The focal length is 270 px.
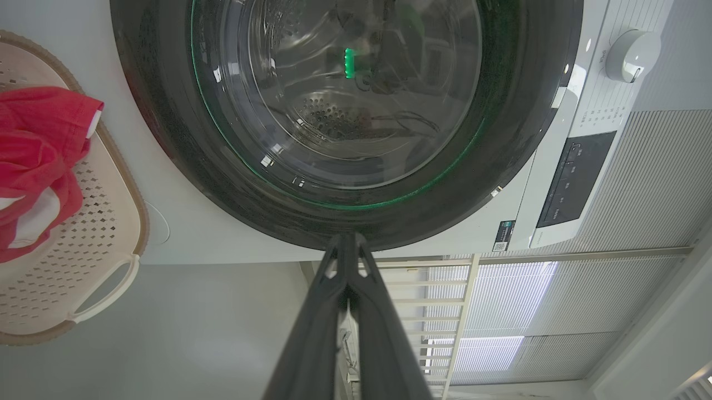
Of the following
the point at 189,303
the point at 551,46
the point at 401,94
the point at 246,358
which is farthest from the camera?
the point at 246,358

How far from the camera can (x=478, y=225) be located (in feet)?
1.49

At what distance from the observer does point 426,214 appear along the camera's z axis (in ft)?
1.29

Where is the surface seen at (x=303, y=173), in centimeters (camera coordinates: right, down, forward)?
(-8.3, -6.1, 41.1)

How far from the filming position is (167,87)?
302 millimetres

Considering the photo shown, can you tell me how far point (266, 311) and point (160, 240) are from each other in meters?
0.79

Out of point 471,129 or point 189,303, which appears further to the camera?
point 189,303

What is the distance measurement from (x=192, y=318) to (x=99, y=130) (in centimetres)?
54.8

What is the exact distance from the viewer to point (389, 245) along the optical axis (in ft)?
1.39

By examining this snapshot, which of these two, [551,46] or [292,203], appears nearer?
[551,46]

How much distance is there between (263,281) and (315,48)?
104.9 centimetres

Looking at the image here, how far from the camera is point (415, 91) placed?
352 millimetres

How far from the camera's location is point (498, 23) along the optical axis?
281 mm

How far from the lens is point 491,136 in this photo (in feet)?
1.10

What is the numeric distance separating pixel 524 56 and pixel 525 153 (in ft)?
0.37

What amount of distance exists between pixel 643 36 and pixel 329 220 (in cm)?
45.1

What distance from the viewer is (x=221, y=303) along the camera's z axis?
2.818ft

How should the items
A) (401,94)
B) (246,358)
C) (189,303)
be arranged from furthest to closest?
(246,358) > (189,303) > (401,94)

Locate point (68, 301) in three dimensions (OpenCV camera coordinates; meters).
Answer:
(-0.364, 0.111, 0.317)

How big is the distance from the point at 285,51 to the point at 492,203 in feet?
1.22

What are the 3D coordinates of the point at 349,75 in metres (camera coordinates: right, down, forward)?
(-0.012, -0.184, 0.358)

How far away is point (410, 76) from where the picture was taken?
34.6 centimetres

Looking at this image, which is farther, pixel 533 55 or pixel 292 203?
pixel 292 203
